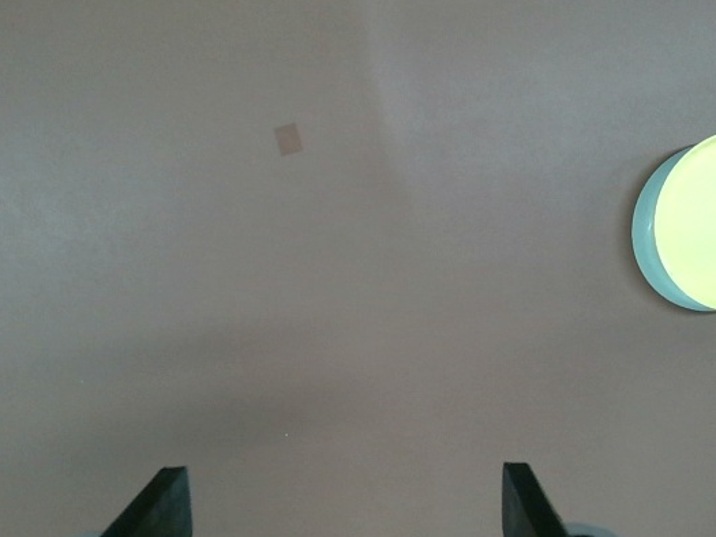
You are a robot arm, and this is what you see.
(1) Camera distance of pixel (x=334, y=199) in centimeters?
Solution: ~55.5 centimetres
(2) What is the depth value of the table seen at (x=348, y=521) in centimeters?
Solution: ~58.9 centimetres
(3) Find the distance between pixel (x=358, y=164) and the camera. [centimeters]
Solution: ~55.1 centimetres
(4) If I drew a straight line from the table seen at (x=348, y=521) to pixel (x=473, y=55), how long would it be in centimeters?
Solution: ~52.2 centimetres
(5) Distance between pixel (x=334, y=199) and pixel (x=22, y=106) please
[centimeters]
Solution: ~33.4 centimetres
(6) What depth does the camera see pixel (x=439, y=93) at in centimeters?
Solution: ~54.2 centimetres
(7) I'd like to know the distance between pixel (x=439, y=93) and pixel (x=231, y=344). [centimeters]
Solution: ~34.3 centimetres
